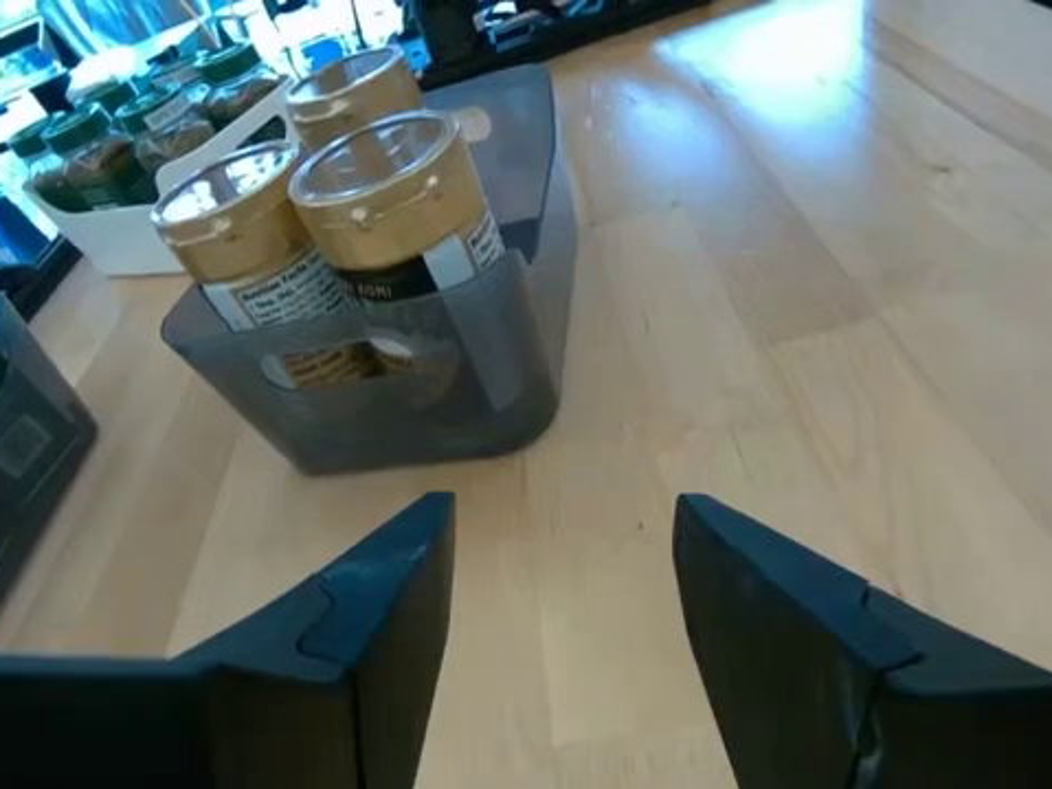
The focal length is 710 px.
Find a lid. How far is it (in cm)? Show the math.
Pixel: (236, 58)
Edge pixels: (200, 71), (257, 55)
Size in pixels = √((257 - 200)² + (71 - 55)²) = 59 px
Real size ≈ 3.9 cm
Depth = focal length × real size / size in pixels = 710 × 3.9 / 59 = 46.9 cm
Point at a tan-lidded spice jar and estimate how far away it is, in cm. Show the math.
Pixel: (361, 89)
Edge pixels: (292, 119), (410, 72)
Size in pixels = √((410 - 292)² + (119 - 72)²) = 127 px
Real size ≈ 5.4 cm
Depth = focal length × real size / size in pixels = 710 × 5.4 / 127 = 30.2 cm
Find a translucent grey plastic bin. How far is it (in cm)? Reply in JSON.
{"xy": [468, 407], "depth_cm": 25.7}
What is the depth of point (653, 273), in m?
0.326
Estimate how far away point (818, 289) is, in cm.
28.3
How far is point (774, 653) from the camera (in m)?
0.076
